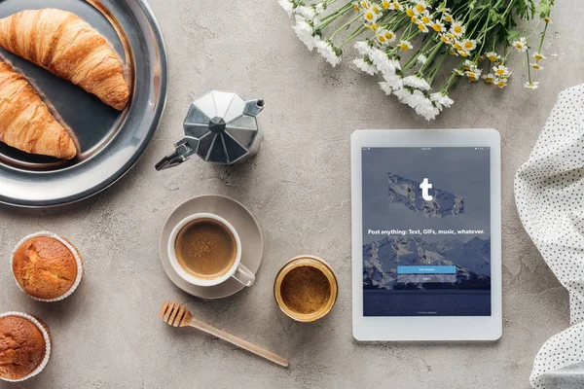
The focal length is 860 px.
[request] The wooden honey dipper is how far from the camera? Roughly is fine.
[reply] About 96cm.
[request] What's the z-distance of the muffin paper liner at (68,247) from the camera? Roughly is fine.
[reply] About 94cm.
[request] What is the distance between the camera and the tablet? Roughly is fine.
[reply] About 96cm.
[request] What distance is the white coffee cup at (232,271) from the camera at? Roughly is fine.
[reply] About 91cm.
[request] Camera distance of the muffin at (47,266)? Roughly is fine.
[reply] About 92cm.
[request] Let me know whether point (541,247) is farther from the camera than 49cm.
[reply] Yep.
